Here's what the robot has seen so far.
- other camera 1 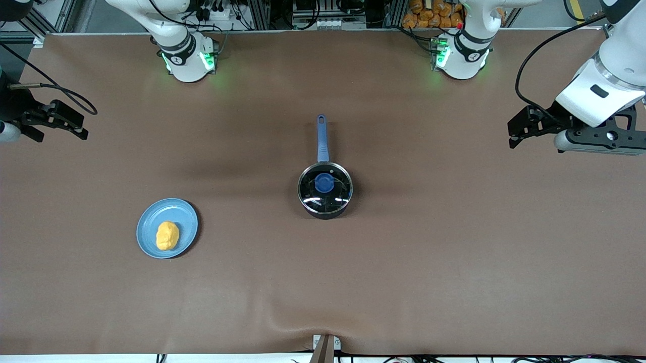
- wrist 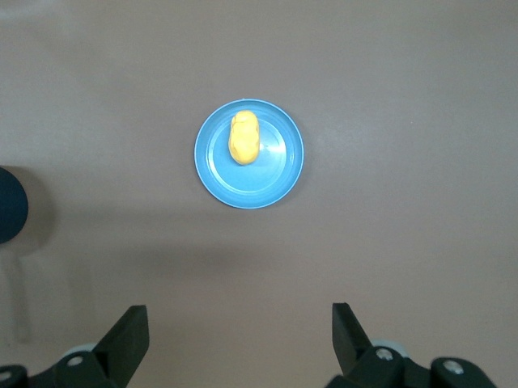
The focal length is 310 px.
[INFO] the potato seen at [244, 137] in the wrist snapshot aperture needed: 2.0 inches.
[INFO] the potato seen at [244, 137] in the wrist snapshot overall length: 3.6 inches.
